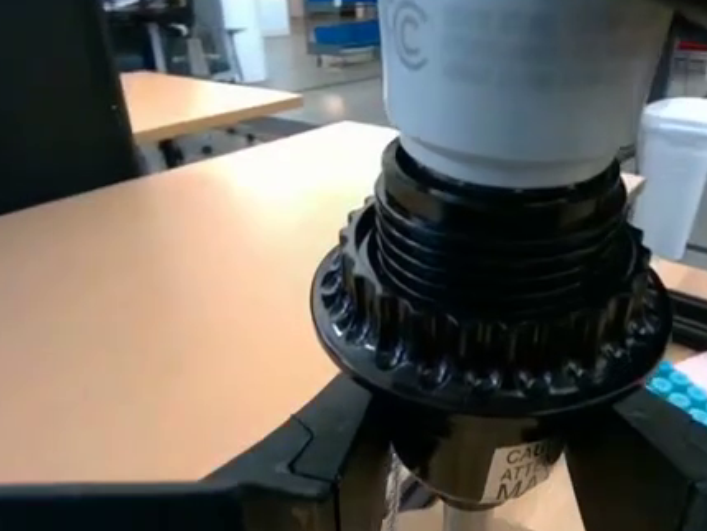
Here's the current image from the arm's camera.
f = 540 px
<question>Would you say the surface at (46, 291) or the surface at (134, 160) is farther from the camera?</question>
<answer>surface at (134, 160)</answer>
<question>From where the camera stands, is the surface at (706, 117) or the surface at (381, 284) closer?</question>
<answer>surface at (381, 284)</answer>
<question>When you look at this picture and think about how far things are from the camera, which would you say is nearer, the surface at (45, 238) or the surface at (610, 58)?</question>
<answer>surface at (610, 58)</answer>
